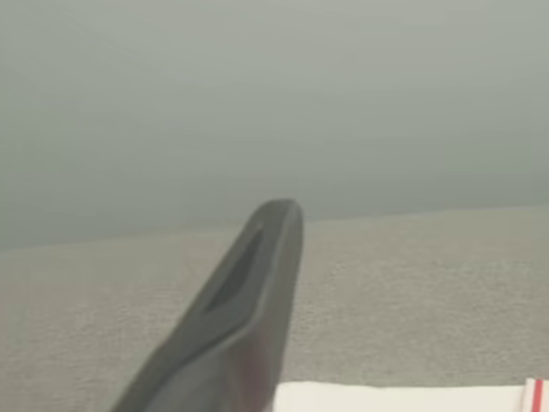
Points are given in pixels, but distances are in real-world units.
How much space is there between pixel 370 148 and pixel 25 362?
0.479 metres

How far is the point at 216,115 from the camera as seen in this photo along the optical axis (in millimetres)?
713

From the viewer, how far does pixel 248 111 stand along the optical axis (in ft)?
2.341

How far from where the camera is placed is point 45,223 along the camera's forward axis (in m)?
0.763

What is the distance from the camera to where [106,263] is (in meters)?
0.422

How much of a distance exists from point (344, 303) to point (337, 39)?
378 millimetres

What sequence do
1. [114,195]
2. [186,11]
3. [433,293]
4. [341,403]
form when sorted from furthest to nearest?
[114,195]
[186,11]
[433,293]
[341,403]

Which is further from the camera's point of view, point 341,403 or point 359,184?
point 359,184

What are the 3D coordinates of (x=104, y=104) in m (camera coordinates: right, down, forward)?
(-0.157, -0.097, 0.696)

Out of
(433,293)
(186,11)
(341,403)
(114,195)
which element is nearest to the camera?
(341,403)

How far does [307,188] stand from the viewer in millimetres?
766

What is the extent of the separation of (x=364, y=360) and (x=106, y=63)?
448 mm

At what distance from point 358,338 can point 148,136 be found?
432mm

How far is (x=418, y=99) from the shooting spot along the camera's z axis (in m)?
0.722

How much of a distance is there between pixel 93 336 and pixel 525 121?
0.565 meters

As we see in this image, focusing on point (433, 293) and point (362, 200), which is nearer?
point (433, 293)

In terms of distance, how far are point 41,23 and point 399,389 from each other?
1.617ft

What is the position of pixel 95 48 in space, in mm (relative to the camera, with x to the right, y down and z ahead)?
(-160, -145, 666)

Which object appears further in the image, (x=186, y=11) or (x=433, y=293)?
(x=186, y=11)

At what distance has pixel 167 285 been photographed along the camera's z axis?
39.5 cm

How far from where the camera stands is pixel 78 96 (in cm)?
69.0

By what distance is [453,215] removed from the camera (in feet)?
1.501

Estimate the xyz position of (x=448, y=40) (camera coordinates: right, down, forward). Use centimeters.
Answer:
(18.0, -17.5, 68.6)
